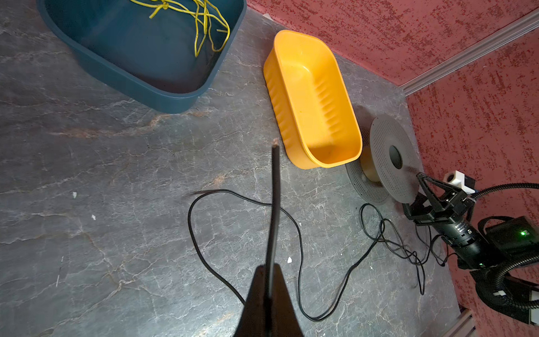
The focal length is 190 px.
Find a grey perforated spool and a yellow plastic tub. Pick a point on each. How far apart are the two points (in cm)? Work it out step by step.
Grey perforated spool: pixel (388, 135), depth ≈ 44.5 cm
Yellow plastic tub: pixel (319, 128), depth ≈ 42.6 cm
Offset in the image plane ≈ 16.9 cm
Depth offset = 44.5 − 42.6 = 1.9 cm
Distance = √(offset in the image plane² + depth offset²) = √(16.9² + 1.9²) = 17.0 cm
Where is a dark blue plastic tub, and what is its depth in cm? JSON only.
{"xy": [133, 50], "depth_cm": 26.0}
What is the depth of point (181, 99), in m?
0.222
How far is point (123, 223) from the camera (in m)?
0.217
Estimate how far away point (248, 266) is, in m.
0.277
